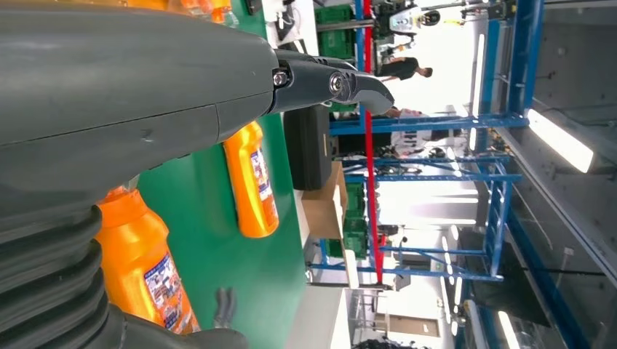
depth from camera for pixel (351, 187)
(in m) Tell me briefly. 2.99 metres, roughly.
